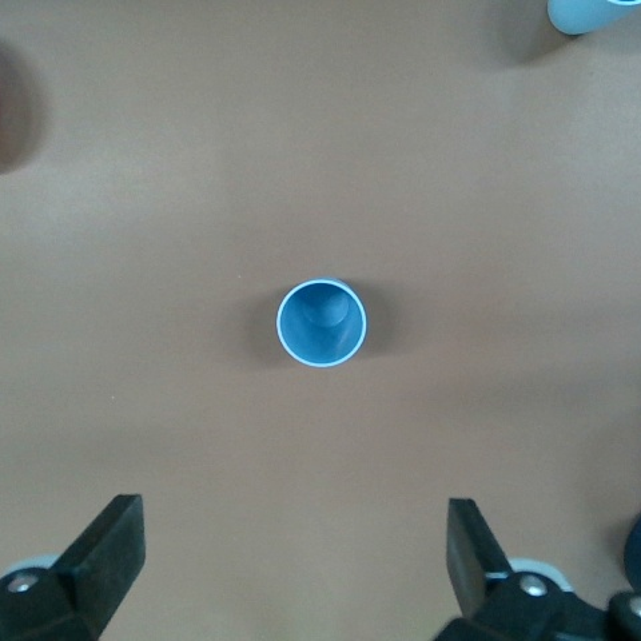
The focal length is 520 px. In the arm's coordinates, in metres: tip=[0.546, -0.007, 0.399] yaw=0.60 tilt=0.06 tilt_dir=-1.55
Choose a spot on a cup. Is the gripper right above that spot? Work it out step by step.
Cup: at (321, 314)
Going straight down, the gripper lands at: (332, 317)
Gap right in the picture ≈ -0.012 m
Gap up in the picture ≈ 0.002 m
Picture right, in the arm's axes = (cos(yaw), sin(yaw)) = (cos(0.60), sin(0.60)) = (0.825, 0.565)
Picture up, in the arm's axes = (-sin(yaw), cos(yaw)) = (-0.565, 0.825)
Move = gap right × picture right + gap up × picture up = -0.012 × (0.825, 0.565) + 0.002 × (-0.565, 0.825) = (-0.011, -0.005) m
Goal = tip + move = (0.546, -0.007) + (-0.011, -0.005) = (0.535, -0.012) m
Distance to move = √((-0.011)² + (-0.005)²) = 0.012 m
Lined up (within 0.02 m)? 0.012 < 0.02, so yes
